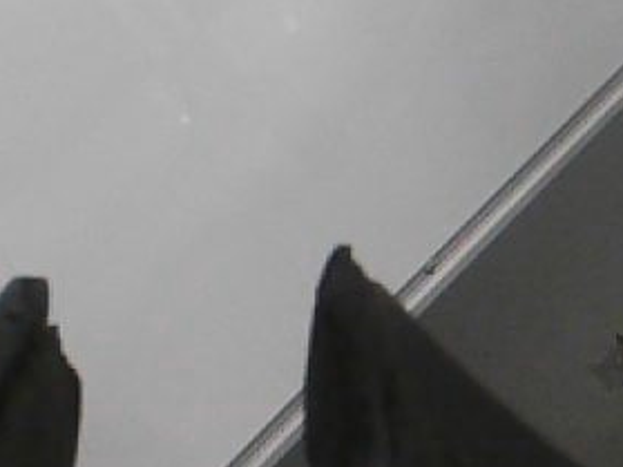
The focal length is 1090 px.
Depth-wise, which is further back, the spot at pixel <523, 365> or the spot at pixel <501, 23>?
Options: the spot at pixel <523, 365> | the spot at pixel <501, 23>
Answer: the spot at pixel <523, 365>
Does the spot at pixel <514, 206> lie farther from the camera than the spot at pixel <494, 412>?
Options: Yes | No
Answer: Yes
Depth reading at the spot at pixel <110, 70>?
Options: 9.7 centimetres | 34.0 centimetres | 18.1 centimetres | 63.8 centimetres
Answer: 34.0 centimetres
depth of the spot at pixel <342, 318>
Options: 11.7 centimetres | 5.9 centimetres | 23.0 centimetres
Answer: 11.7 centimetres
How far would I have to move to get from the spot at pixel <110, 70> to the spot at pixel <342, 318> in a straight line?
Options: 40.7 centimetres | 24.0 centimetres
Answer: 24.0 centimetres
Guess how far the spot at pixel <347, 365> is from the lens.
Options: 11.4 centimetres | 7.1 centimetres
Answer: 11.4 centimetres
